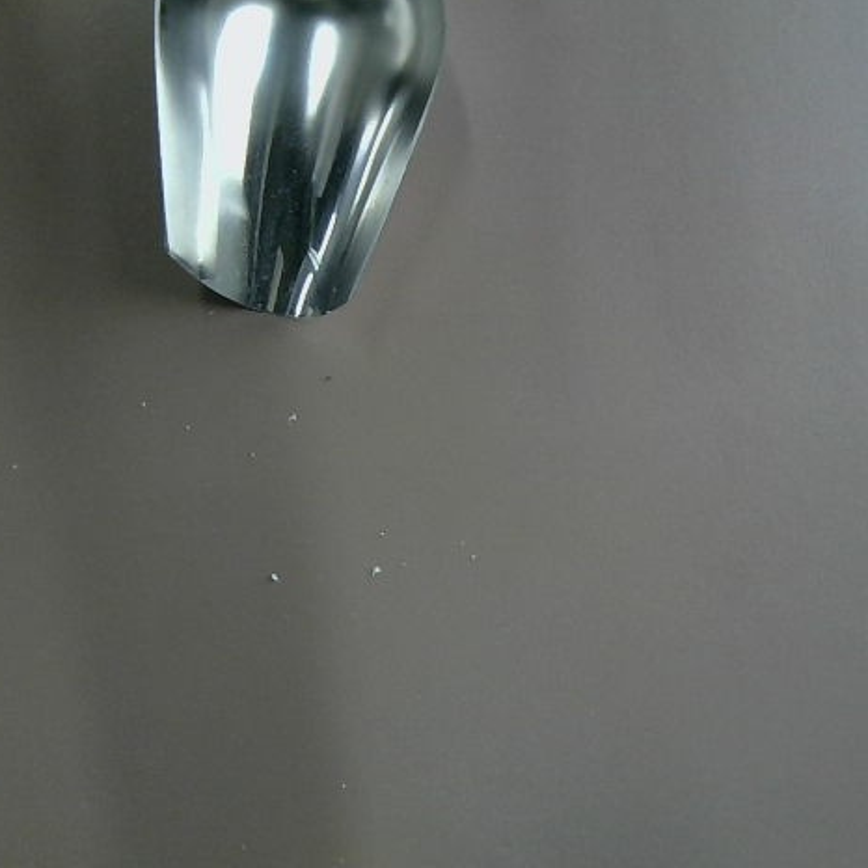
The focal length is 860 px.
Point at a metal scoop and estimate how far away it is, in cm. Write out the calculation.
Position in the image: (293, 77)
Edges: (161, 145), (412, 145)
Apparent size = 412 - 161 = 251 px
Physical size ≈ 8.6 cm
Depth = focal length * physical size / apparent size = 860 * 8.6 / 251 = 29.5 cm
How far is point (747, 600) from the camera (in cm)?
34.4
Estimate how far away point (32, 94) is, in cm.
32.1
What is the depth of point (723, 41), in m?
0.332
